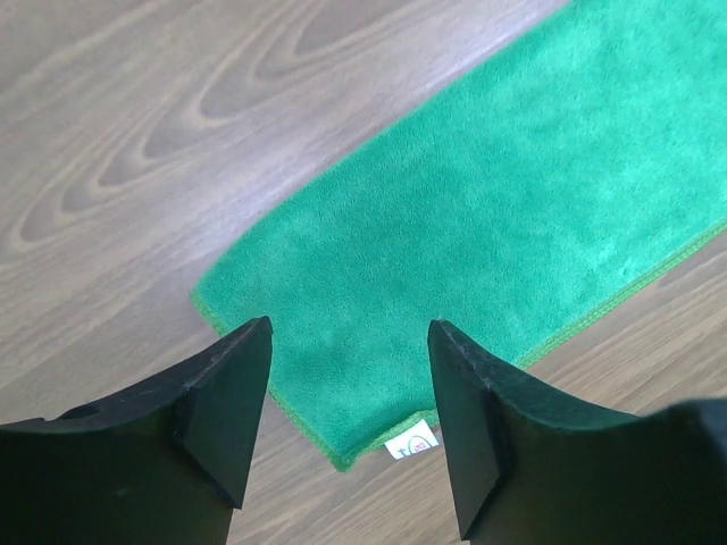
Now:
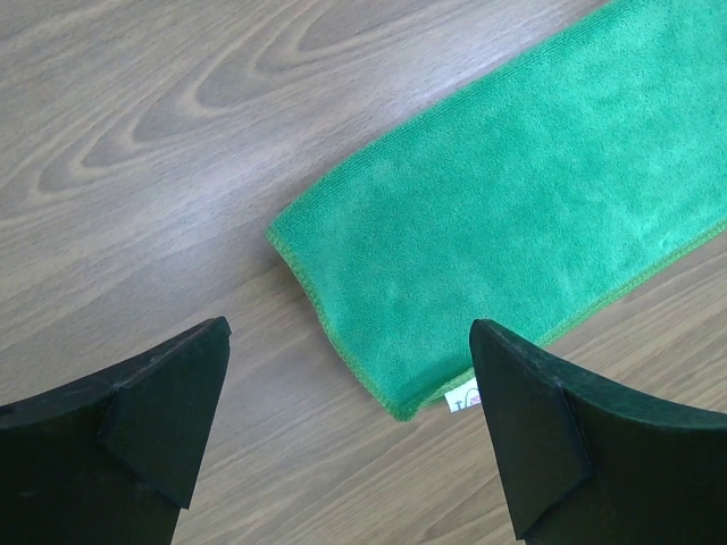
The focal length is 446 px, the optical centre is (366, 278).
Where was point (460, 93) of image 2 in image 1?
[464, 80]
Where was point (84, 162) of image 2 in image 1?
[101, 181]
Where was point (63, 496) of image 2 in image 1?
on the gripper
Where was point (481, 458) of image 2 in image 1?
hidden
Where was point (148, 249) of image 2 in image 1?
[165, 260]
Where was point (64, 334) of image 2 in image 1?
[94, 345]
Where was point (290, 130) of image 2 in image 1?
[293, 133]
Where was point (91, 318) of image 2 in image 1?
[118, 329]
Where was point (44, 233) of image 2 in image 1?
[70, 251]
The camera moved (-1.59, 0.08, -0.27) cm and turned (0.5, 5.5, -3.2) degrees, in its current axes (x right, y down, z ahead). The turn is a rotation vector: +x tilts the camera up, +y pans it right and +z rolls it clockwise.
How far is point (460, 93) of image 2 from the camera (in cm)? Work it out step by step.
In image 1: (464, 80)
Lens distortion: small
With the camera's turn undone = (464, 80) rotated by (-0.5, -5.5, 3.2) degrees = (430, 92)
Disparity in x = 430 − 460 = -30 px
Pixels from centre = 430 − 366 = 64 px
Depth = (focal length × move right − pixels from centre × move ahead) / disparity = (446 × (-1.59) − 64 × (-0.27)) / (-30) = (-709.14 − (-17.28)) / (-30) = -691.86 / (-30) = 23.1 cm
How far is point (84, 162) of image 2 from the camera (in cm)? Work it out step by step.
In image 1: (101, 181)
Lens distortion: small
With the camera's turn undone = (101, 181) rotated by (-0.5, -5.5, 3.2) degrees = (46, 162)
Disparity in x = 46 − 84 = -38 px
Pixels from centre = 46 − 366 = -320 px
Depth = (focal length × move right − pixels from centre × move ahead) / disparity = (446 × (-1.59) − (-320) × (-0.27)) / (-38) = (-709.14 − 86.4) / (-38) = -795.54 / (-38) = 20.9 cm
